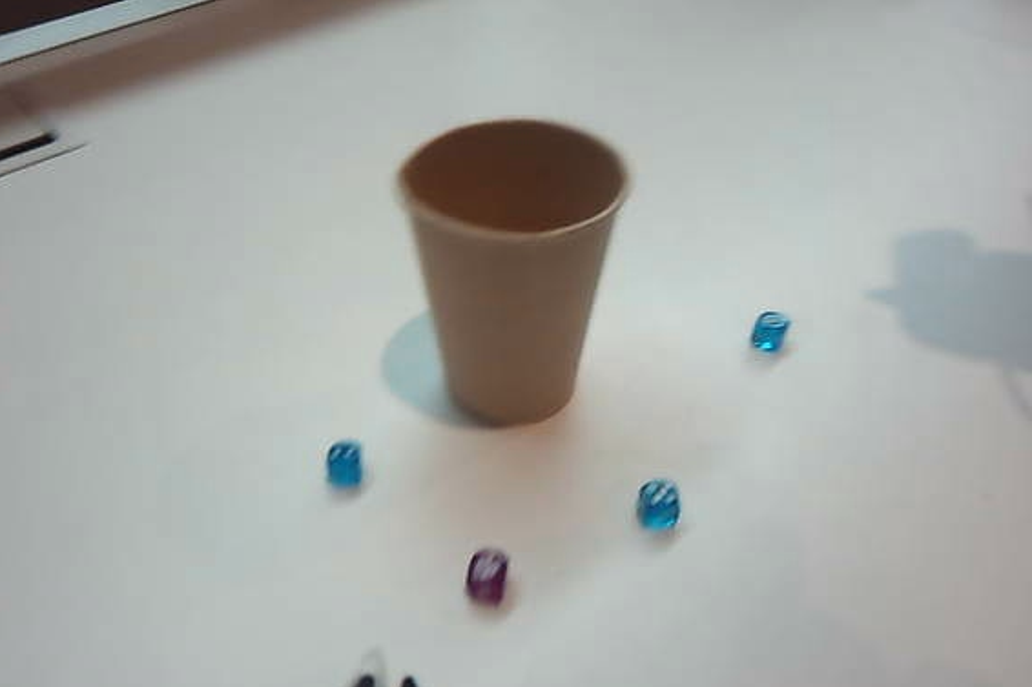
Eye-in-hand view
The paper cup near [511, 199], length end to end? 0.109 m
For the paper cup near [511, 199], is its width over 0.08 m? Reply YES or NO. NO
Estimate the camera's range to the paper cup near [511, 199]. 0.313 m
